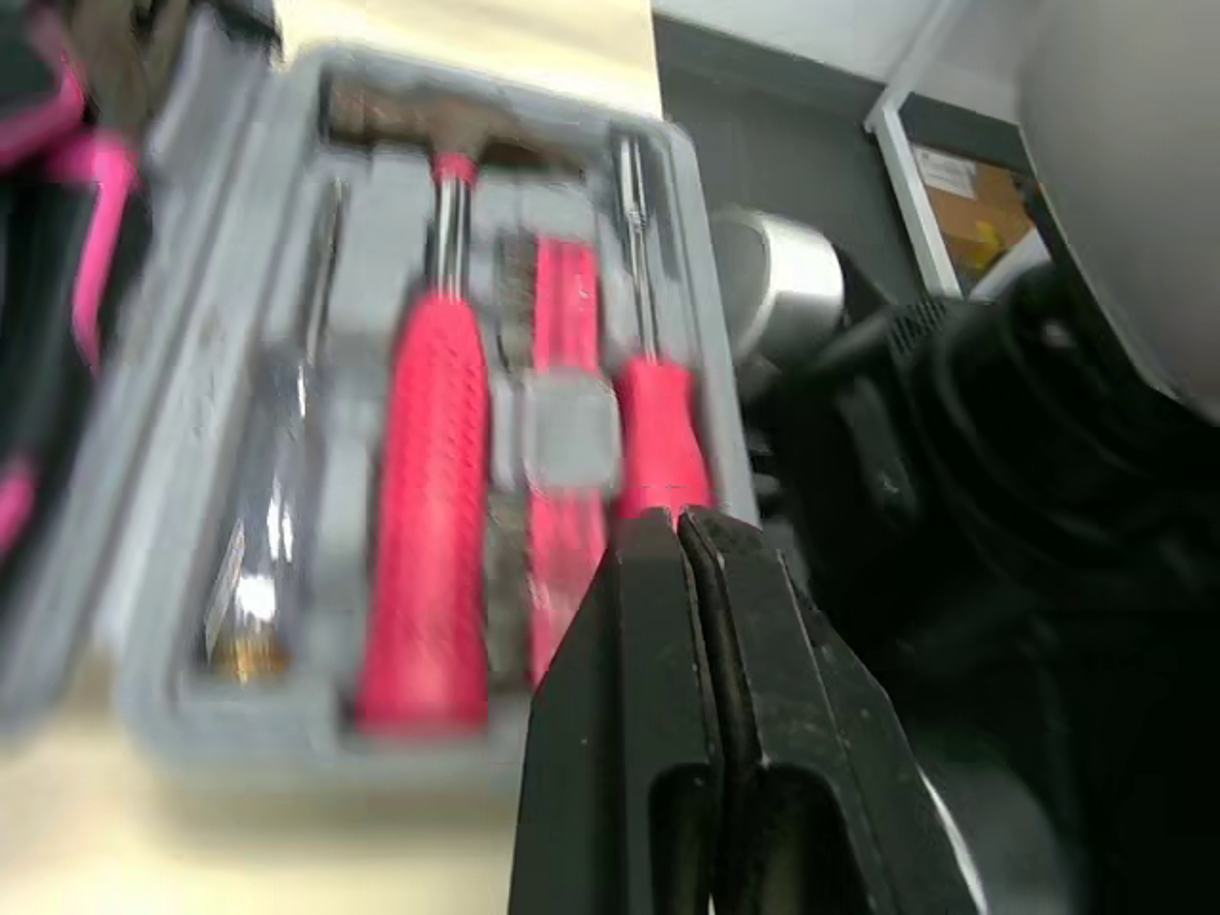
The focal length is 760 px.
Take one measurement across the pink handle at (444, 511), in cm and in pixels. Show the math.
Actual size ~ 1.9 cm
Edge pixels: (380, 511), (483, 511)
Size in the image = 483 - 380 = 103 px
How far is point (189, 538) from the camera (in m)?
0.13
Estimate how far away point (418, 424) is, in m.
0.15
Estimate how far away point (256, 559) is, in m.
0.14
